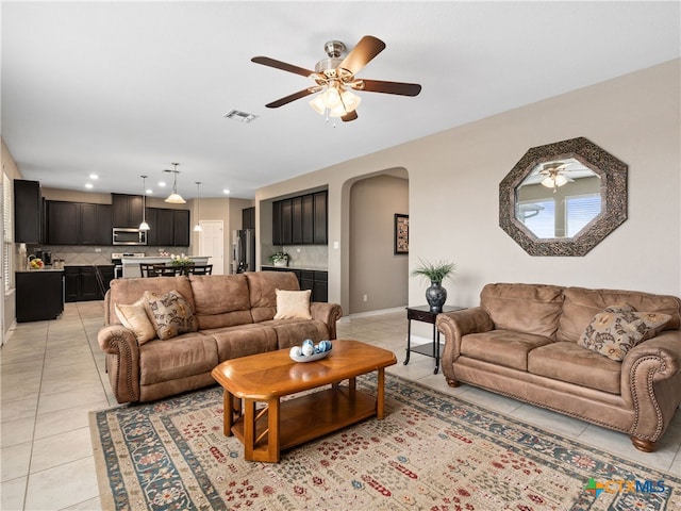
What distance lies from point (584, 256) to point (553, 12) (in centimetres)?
208

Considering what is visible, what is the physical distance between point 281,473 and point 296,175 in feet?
19.3

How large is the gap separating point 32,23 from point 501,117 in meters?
4.08

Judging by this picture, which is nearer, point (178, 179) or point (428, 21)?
point (428, 21)

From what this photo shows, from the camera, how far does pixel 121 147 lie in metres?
5.33

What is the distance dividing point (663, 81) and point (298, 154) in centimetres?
432

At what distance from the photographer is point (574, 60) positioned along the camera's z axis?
2.86 metres

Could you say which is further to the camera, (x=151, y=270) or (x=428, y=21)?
(x=151, y=270)

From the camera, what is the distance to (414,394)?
10.3ft

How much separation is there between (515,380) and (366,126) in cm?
315

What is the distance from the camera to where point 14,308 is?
19.4 ft

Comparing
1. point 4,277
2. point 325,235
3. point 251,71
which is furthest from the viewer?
point 325,235

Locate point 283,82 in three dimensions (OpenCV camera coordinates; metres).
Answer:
(-0.51, -1.56, 3.27)

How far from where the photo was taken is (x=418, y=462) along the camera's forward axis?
84.3 inches

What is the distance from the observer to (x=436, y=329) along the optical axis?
3.88m

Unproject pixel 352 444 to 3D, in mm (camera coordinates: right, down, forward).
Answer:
(79, 1212, 2328)

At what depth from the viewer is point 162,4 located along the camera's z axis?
2.22 metres

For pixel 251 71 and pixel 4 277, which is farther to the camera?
pixel 4 277

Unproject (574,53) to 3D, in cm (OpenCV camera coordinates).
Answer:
(178, -154, 277)

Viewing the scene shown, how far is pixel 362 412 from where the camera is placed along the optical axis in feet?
8.59

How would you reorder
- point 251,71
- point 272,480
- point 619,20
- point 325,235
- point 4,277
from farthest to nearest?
point 325,235 > point 4,277 > point 251,71 > point 619,20 > point 272,480

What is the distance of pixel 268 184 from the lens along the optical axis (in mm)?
8141

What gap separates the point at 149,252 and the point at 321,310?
8067mm
